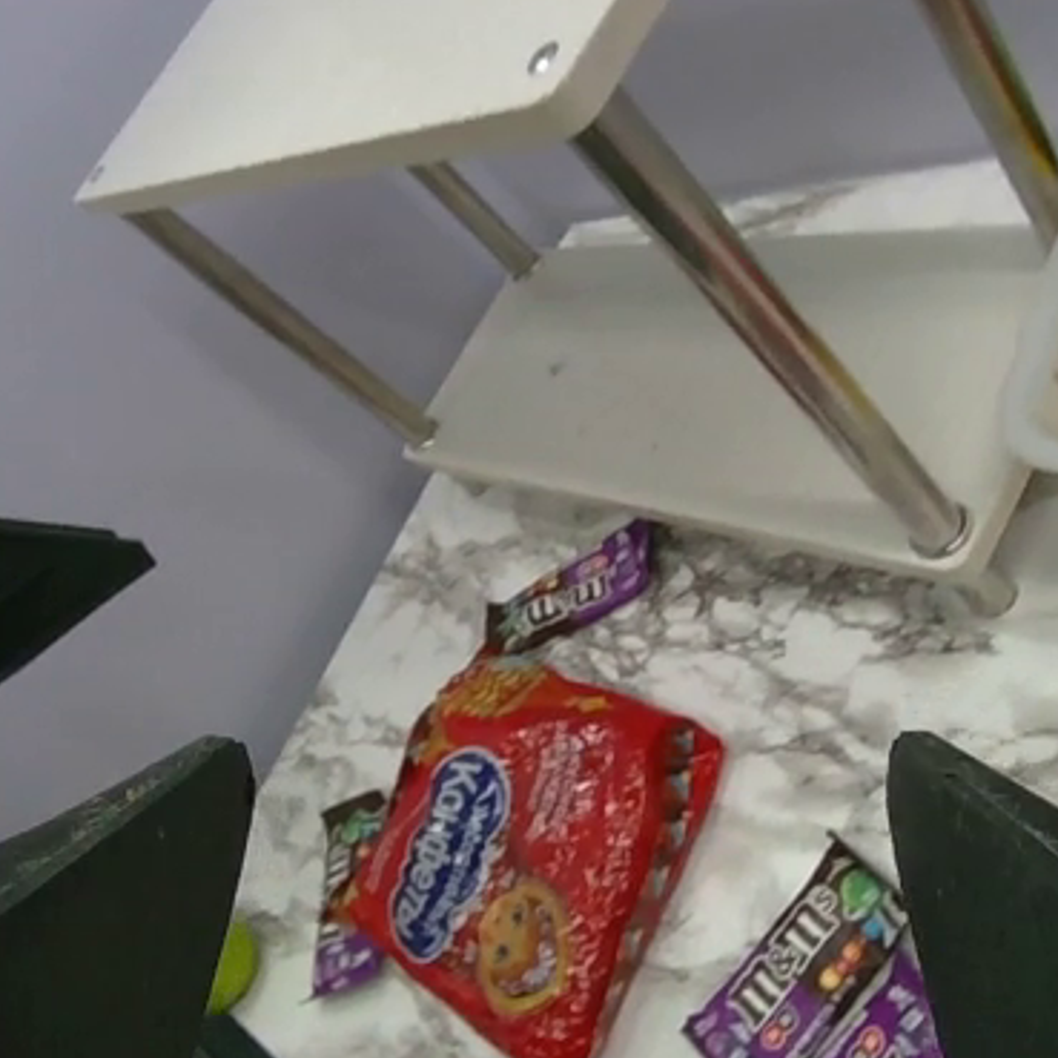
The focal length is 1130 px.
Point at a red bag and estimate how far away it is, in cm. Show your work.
Pixel: (517, 881)
Endpoints: (460, 1013), (592, 689)
Apparent span = √((592 - 460)² + (1013 - 689)²) = 350 px
Actual span ≈ 19.2 cm
Distance from the camera = focal length · actual span / apparent span = 1130 · 19.2 / 350 = 62.0 cm
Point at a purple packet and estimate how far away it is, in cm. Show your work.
Pixel: (758, 1030)
Endpoints: (759, 945), (839, 1009)
Apparent span = √((839 - 759)² + (1009 - 945)²) = 102 px
Actual span ≈ 4.8 cm
Distance from the camera = focal length · actual span / apparent span = 1130 · 4.8 / 102 = 53.2 cm
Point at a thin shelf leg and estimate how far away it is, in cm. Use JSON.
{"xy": [617, 144], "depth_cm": 34.7}
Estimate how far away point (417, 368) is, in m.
0.97
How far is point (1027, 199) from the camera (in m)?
0.51
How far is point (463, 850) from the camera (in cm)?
63.5
